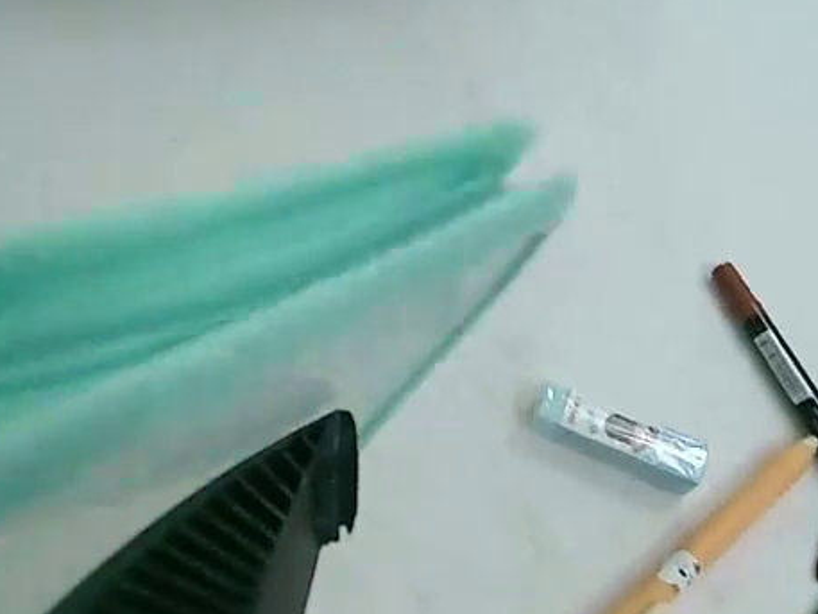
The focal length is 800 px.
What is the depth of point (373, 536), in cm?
26.5
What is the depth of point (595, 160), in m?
0.338
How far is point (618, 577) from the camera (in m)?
0.261
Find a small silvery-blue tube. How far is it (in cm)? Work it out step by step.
Position in the image: (654, 453)
Endpoints: (537, 407), (702, 471)
Apparent span = √((702 - 537)² + (471 - 407)²) = 177 px
Real span ≈ 5.6 cm
Distance from the camera = focal length × real span / apparent span = 800 × 5.6 / 177 = 25.3 cm
